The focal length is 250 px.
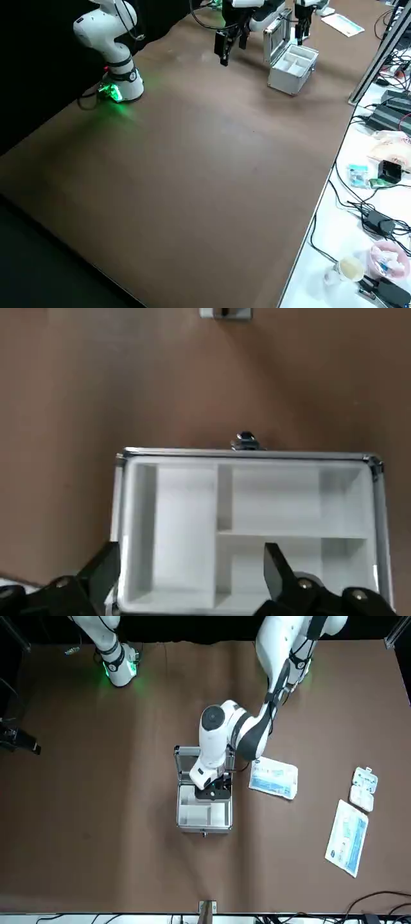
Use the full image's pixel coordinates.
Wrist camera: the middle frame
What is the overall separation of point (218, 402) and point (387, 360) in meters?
0.260

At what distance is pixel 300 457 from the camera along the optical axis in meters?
0.236

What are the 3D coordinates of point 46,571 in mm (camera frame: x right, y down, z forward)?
(-220, 145, 337)

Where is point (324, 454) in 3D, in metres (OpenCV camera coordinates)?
(0.112, -0.010, 0.236)

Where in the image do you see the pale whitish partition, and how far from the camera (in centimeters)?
(289, 501), 26.0 centimeters

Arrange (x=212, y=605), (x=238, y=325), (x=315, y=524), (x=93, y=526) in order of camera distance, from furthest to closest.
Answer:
(x=238, y=325) → (x=93, y=526) → (x=315, y=524) → (x=212, y=605)

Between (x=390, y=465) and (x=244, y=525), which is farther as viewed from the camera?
(x=390, y=465)

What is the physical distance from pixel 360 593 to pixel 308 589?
18mm

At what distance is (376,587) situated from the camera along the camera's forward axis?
0.217 meters

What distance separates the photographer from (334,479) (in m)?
0.257

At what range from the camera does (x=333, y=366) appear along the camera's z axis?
36.7cm

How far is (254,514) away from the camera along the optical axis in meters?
0.259

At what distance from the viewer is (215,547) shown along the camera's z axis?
250 millimetres

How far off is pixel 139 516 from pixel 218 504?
80mm

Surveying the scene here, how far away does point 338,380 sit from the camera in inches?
14.33

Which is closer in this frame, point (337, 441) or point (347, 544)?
point (347, 544)

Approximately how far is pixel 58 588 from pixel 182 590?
17.7cm

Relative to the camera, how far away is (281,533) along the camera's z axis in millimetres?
251
